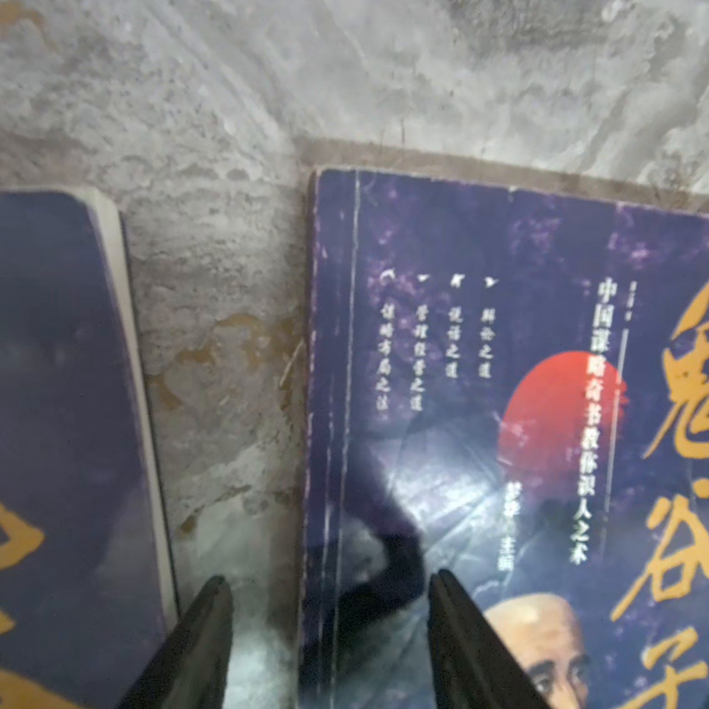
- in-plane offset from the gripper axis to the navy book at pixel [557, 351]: right 55 millimetres; up 41 millimetres
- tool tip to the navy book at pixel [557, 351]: 75 millimetres
